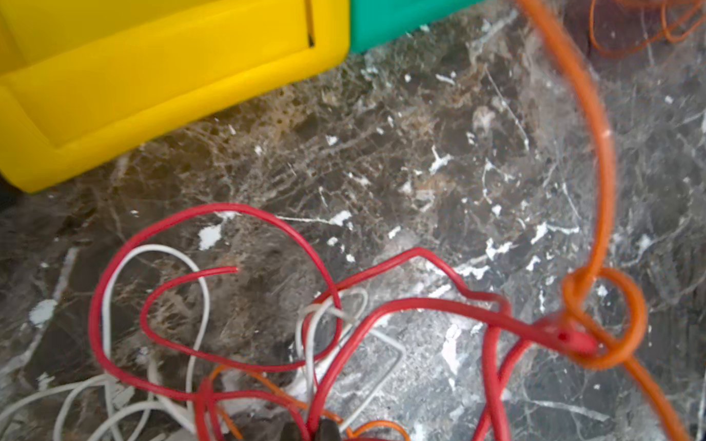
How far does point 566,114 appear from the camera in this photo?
0.209 metres

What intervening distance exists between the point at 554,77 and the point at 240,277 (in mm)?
197

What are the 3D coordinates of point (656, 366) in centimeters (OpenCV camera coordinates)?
(15.3, 7.1, 19.4)

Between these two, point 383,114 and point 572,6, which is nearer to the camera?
point 383,114

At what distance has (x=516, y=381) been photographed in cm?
16.6

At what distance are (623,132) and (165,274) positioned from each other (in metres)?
0.250

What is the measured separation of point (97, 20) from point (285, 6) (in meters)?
0.083

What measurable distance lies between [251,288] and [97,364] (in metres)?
0.061

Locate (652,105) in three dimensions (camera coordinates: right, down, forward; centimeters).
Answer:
(17.2, -6.1, 23.2)

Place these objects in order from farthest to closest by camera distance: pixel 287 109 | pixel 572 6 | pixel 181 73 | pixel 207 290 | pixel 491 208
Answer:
pixel 572 6 → pixel 491 208 → pixel 287 109 → pixel 207 290 → pixel 181 73

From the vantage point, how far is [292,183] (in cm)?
14.9

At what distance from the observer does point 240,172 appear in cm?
14.3

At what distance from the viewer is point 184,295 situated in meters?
0.126

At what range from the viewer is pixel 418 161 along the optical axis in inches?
6.79

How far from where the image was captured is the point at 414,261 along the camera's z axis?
0.161 meters

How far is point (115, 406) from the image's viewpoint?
0.361ft

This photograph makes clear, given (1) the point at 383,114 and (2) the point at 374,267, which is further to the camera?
(1) the point at 383,114
